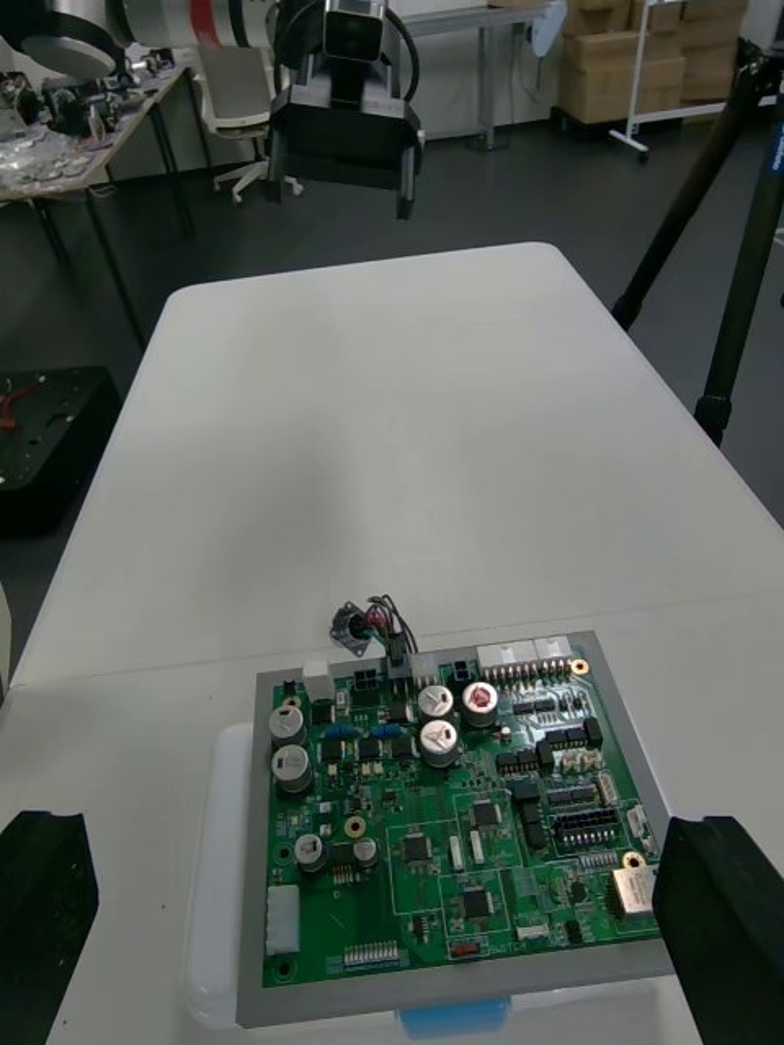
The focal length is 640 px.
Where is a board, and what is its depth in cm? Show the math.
Position in the image: (539, 825)
Opposite edges: (268, 832), (635, 792)
Size in the image = √((635 - 268)² + (832 - 792)²) = 369 px
Actual size ≈ 17.1 cm
Distance = focal length · actual size / size in the image = 640 · 17.1 / 369 = 29.7 cm
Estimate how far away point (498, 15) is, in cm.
376.1
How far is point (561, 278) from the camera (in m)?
1.081
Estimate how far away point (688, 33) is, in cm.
376.0
